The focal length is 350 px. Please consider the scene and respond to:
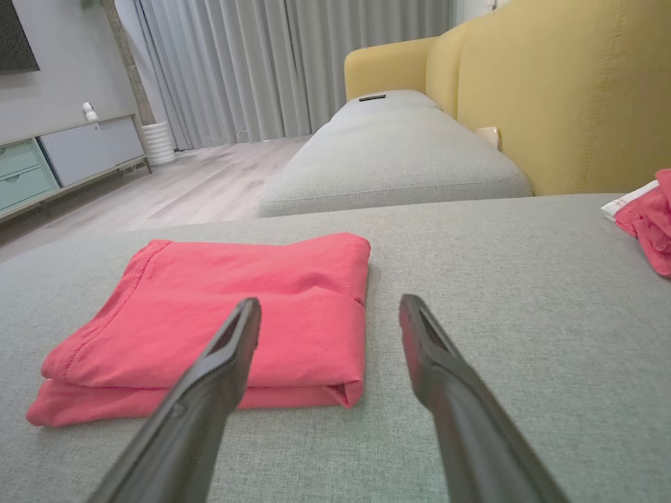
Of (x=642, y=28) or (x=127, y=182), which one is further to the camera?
(x=127, y=182)

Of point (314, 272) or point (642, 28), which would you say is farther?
point (642, 28)

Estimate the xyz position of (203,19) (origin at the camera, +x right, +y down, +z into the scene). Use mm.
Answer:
(-1316, -2310, 3511)

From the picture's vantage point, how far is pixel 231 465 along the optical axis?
0.169m

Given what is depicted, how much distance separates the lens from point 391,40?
342.6cm

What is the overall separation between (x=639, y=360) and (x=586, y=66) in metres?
0.518

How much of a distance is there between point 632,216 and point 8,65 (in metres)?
3.199

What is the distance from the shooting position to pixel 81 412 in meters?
0.196

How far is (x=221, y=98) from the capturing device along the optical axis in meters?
3.814

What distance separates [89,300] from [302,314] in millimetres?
252

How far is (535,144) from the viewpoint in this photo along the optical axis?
27.18 inches

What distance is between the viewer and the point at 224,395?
0.243ft

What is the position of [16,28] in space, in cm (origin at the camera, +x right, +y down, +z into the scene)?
(-208.8, -147.0, 217.8)

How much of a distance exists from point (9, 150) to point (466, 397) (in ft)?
8.609

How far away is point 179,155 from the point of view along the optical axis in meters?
3.732

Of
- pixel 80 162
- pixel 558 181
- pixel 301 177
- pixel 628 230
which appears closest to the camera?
pixel 628 230

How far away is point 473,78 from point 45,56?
300.6 centimetres

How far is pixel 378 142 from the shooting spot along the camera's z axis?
2.954 feet

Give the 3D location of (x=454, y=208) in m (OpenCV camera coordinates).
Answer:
(0.146, -0.052, 0.432)

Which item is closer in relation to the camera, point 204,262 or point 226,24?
point 204,262

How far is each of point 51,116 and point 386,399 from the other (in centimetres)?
333.1

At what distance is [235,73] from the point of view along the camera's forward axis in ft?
12.126

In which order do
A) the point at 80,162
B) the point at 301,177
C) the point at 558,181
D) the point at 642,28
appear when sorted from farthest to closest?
the point at 80,162, the point at 301,177, the point at 558,181, the point at 642,28
